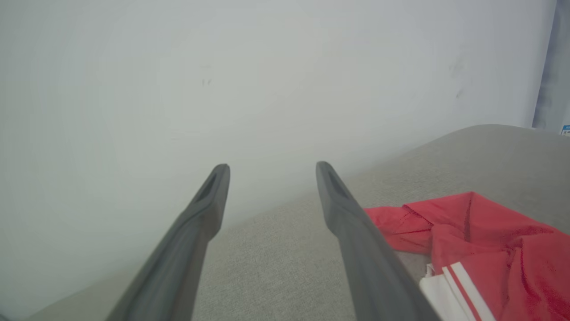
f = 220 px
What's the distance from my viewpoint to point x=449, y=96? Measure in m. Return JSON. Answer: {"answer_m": 0.681}
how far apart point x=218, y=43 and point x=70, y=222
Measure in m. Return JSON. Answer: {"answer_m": 0.495}
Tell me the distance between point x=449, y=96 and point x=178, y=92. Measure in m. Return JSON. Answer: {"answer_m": 0.785}
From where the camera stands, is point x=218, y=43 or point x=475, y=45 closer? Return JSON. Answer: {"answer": "point x=218, y=43"}
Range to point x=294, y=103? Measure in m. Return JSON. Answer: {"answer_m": 0.526}
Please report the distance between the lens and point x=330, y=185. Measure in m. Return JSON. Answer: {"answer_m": 0.087}
